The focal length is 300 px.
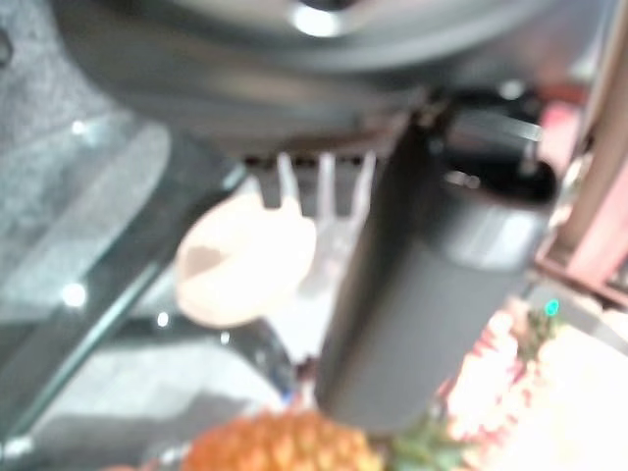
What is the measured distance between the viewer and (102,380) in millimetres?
351

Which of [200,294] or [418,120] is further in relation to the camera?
[200,294]

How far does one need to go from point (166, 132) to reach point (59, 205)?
0.345ft

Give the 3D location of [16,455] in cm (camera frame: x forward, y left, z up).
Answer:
(32.2, 35.0, -23.4)

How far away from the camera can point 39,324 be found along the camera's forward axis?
0.278 m

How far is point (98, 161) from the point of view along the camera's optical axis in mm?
248

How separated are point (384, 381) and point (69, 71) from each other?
597 millimetres

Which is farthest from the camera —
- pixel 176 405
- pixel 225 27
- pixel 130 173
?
pixel 176 405

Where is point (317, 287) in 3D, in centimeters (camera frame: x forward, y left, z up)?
(54.1, 1.9, -7.2)

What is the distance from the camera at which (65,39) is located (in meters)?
0.042

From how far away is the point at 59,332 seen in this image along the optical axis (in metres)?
0.293

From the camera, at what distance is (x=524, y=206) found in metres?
0.051

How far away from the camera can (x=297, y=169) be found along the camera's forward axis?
0.380 feet

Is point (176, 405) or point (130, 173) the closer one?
point (130, 173)

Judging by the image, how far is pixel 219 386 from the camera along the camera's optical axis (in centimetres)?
49.9

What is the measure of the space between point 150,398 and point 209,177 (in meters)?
0.326

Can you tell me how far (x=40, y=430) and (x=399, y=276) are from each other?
0.473 m
